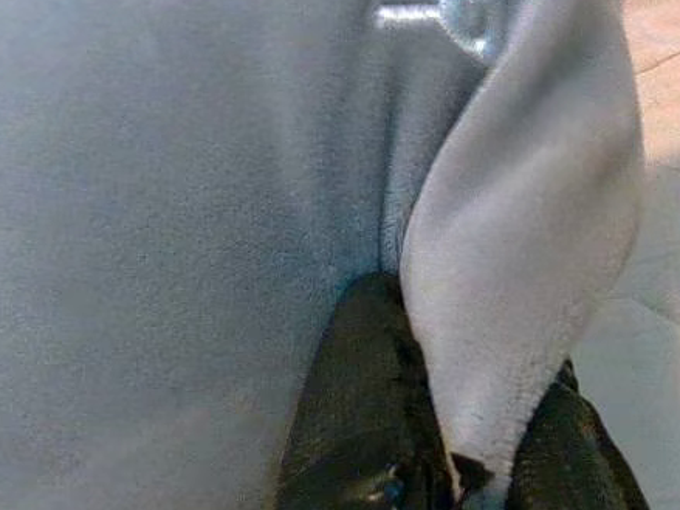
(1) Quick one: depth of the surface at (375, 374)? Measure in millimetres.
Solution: approx. 67 millimetres
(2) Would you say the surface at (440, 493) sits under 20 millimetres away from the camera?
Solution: nope
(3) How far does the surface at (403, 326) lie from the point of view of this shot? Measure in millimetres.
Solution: approx. 76 millimetres
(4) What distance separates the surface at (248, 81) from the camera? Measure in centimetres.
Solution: approx. 9.5 centimetres
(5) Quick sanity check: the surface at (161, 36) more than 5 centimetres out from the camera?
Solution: yep
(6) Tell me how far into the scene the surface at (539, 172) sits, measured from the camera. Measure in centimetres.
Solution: approx. 8.0 centimetres
